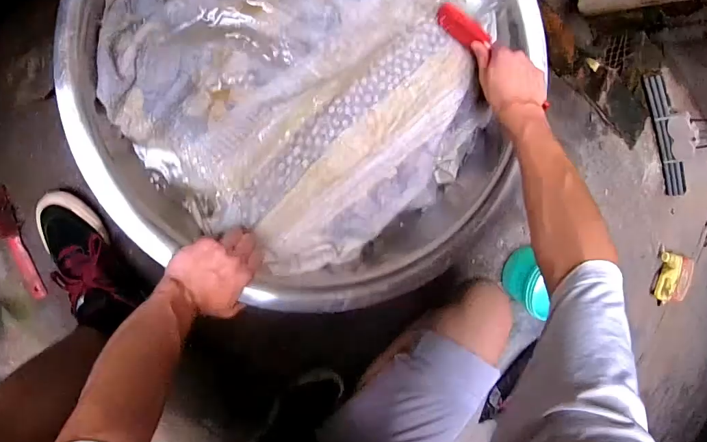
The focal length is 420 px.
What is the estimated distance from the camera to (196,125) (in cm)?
50.5

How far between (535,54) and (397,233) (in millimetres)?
345

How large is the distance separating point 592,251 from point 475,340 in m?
0.27

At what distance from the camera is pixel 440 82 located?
1.924ft

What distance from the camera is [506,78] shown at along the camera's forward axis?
0.49m

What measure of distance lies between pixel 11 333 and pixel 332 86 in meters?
0.73

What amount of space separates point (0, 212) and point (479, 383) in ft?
2.62

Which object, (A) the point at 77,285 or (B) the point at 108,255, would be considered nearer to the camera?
(A) the point at 77,285

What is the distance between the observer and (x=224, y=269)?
0.45m

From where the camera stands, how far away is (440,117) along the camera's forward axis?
1.933 feet

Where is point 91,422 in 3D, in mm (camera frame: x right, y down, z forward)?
(-183, 156, 238)

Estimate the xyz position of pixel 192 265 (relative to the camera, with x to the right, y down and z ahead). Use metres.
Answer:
(-0.176, 0.052, 0.437)

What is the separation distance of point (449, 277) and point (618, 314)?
419 mm

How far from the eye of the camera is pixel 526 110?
0.46 meters

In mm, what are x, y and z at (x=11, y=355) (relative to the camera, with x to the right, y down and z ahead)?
(-629, 284, 571)

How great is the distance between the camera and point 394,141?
1.917 feet

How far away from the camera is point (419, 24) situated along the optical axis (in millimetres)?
566

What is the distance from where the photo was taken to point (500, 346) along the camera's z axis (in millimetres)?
589

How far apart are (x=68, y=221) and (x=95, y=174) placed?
186 millimetres
